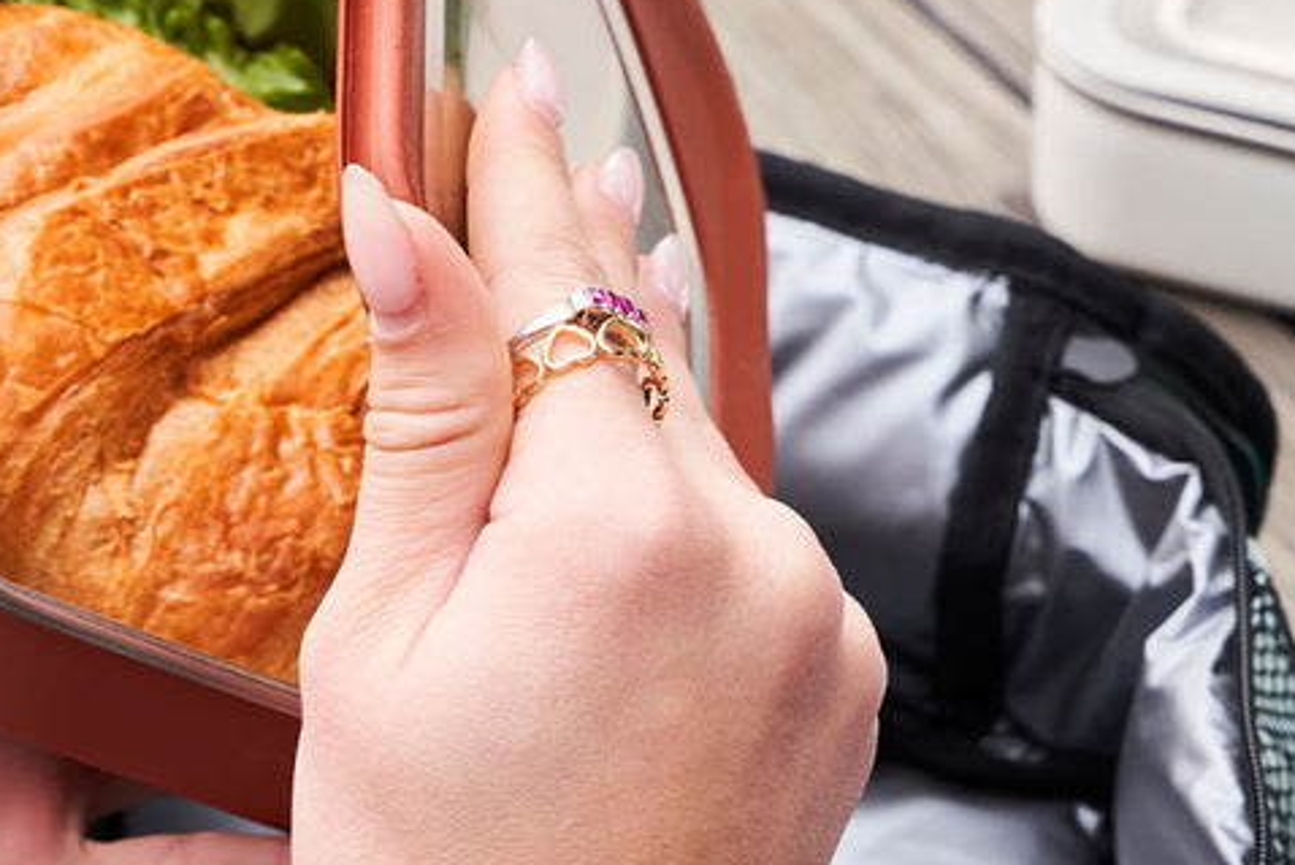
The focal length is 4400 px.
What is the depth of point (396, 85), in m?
0.531
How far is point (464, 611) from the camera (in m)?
0.498
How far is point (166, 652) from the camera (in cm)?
56.9
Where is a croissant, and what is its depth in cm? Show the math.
Location: (123, 326)
Edges: (6, 1), (261, 673)
Size in the image = sqrt((261 - 6)**2 + (673 - 1)**2) = 719 px
Physical size ~ 9.7 cm
Distance = focal length * physical size / size in the image = 4400 * 9.7 / 719 = 59.4 cm
